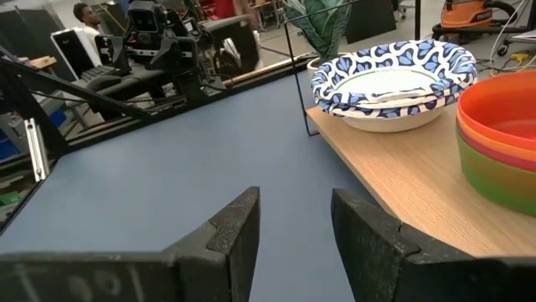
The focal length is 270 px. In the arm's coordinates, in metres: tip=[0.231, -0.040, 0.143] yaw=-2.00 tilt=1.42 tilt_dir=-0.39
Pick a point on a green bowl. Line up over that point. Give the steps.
Green bowl: pixel (505, 183)
Going straight down, the gripper lands: below the picture
Error right in the picture ~ 0.132 m
Error up in the picture ~ 0.062 m
Picture right, in the arm's axes = (cos(yaw), sin(yaw)) = (cos(-2.00), sin(-2.00)) = (-0.416, -0.909)
Picture up, in the arm's axes = (-sin(yaw), cos(yaw)) = (0.909, -0.416)
Move = error right * picture right + error up * picture up = 0.132 * (-0.416, -0.909) + 0.062 * (0.909, -0.416) = (0.001, -0.146) m
Goal = tip + move = (0.231, -0.040) + (0.001, -0.146) = (0.232, -0.186) m
Distance to move = sqrt(0.001**2 + (-0.146)**2) = 0.146 m
Already lined up (within 0.02 m)? 0.146 >= 0.02, so no
